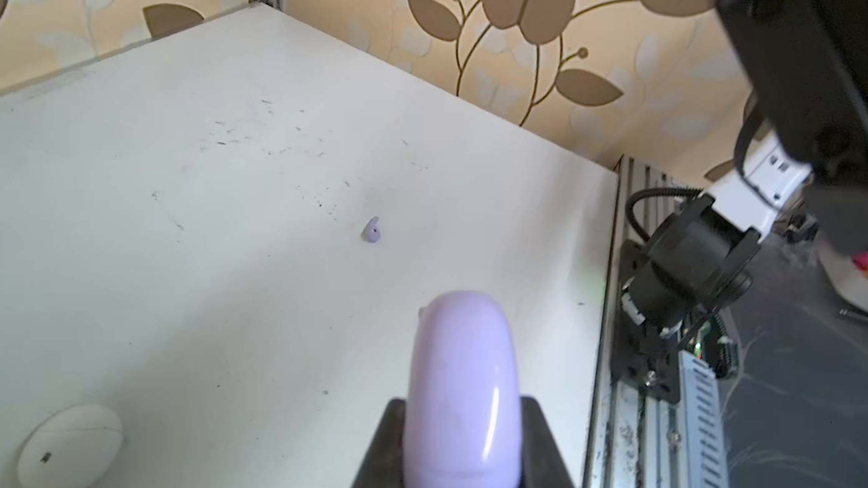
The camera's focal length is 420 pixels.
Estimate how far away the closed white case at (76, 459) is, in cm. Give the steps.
Real size ≈ 5.0 cm
Opposite edges: (43, 421), (95, 481)
Size in the image = √((95 - 43)² + (481 - 421)²) = 79 px
Distance from the camera = focal length · real size / size in the image = 420 · 5.0 / 79 = 26.6 cm
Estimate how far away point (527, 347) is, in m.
0.42
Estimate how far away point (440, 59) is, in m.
0.78
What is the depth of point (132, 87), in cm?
53.1
